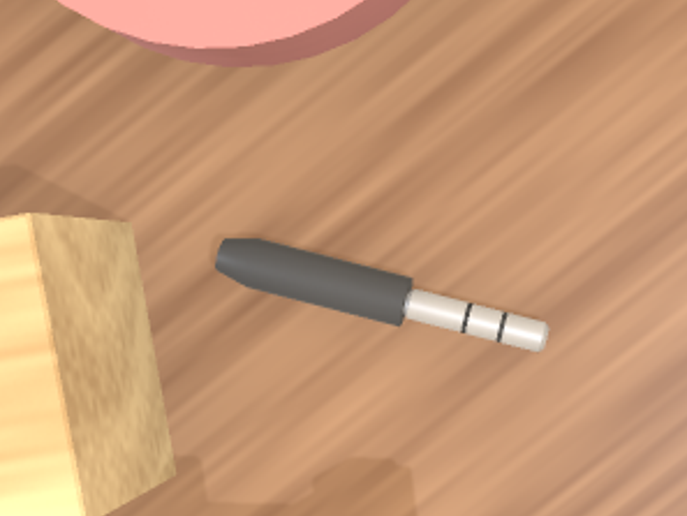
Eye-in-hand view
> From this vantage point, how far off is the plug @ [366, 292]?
26.4cm
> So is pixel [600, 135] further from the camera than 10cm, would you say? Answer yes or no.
yes
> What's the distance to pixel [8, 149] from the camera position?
28.7cm
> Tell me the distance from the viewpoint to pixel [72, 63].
28.5cm
